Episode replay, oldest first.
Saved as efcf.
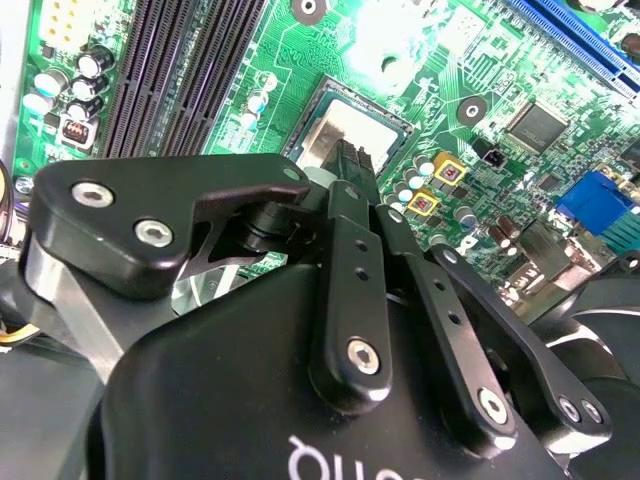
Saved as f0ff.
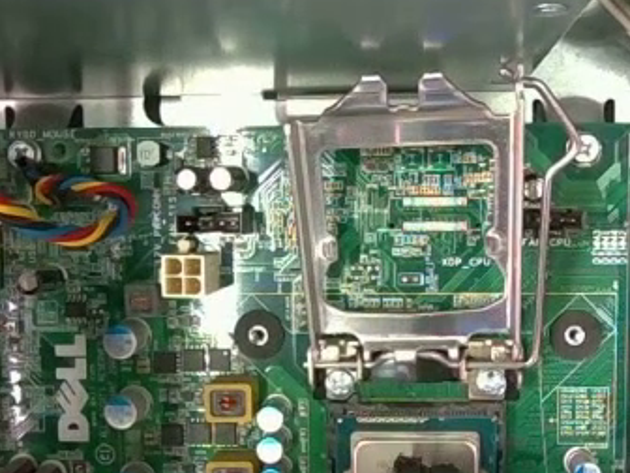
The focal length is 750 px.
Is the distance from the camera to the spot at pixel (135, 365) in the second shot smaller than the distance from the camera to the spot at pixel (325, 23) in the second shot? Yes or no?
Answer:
No
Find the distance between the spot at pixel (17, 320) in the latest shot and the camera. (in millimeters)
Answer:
Close to 190mm.
